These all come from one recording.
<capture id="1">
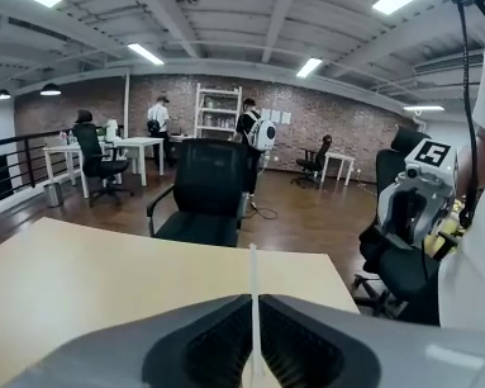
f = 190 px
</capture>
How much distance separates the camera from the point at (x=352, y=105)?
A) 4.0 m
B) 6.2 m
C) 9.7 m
A
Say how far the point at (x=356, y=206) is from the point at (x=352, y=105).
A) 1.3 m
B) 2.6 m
B
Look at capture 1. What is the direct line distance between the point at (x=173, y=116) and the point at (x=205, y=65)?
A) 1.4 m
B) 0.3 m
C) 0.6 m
A
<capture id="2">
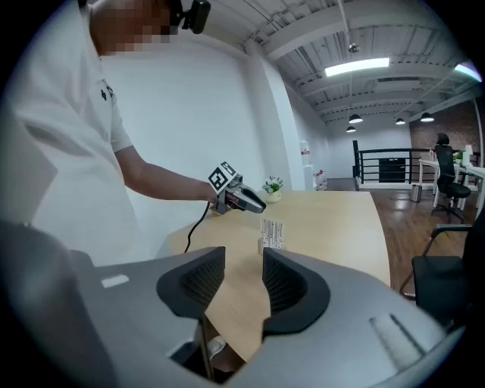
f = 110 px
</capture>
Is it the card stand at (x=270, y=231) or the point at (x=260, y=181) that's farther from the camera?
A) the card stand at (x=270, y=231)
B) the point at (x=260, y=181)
B
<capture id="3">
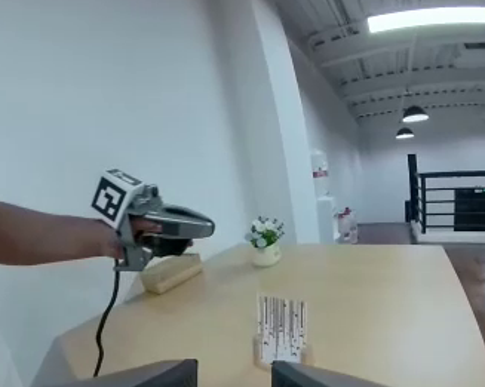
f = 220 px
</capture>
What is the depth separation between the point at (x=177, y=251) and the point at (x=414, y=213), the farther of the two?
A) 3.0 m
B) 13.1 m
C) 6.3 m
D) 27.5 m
A
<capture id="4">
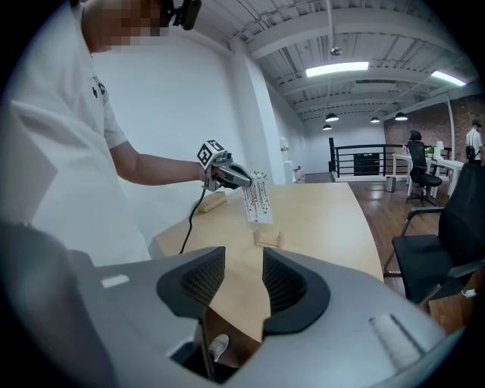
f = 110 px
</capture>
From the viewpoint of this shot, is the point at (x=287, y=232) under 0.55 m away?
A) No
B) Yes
B
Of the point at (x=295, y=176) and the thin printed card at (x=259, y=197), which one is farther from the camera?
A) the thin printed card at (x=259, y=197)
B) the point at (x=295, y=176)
B
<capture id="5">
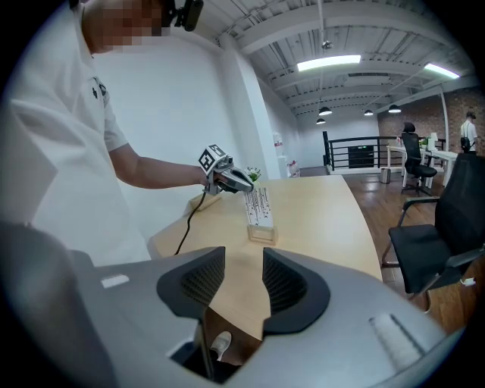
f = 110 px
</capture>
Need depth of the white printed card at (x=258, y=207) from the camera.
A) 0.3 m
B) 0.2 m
A
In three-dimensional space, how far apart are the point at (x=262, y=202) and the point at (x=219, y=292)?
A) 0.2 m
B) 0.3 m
B
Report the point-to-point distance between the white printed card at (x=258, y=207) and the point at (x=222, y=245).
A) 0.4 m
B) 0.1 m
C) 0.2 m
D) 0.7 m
C
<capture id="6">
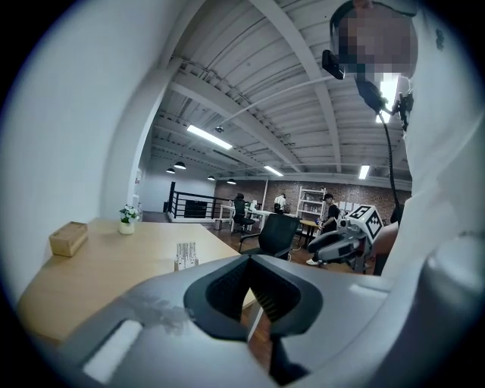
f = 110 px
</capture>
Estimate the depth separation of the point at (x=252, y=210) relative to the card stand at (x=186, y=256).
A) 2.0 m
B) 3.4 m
B
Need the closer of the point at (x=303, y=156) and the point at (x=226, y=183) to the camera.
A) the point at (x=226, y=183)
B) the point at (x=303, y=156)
B
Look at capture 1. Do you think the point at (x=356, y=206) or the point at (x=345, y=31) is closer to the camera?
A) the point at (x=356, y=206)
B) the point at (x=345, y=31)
B
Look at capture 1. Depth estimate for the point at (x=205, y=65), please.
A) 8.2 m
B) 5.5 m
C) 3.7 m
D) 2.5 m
C
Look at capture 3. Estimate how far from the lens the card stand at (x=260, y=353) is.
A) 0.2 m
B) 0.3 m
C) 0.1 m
B
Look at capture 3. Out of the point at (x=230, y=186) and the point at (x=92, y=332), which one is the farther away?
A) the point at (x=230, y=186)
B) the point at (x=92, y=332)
A
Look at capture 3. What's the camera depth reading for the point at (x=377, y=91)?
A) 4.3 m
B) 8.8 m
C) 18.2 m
A
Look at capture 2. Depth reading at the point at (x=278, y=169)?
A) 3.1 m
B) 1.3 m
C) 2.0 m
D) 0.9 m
B
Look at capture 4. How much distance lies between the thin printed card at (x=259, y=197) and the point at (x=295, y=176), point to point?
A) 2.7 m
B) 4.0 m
A
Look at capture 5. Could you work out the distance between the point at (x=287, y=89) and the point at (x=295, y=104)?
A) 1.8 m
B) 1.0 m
B
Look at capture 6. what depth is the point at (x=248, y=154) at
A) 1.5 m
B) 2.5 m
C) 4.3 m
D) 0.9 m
C
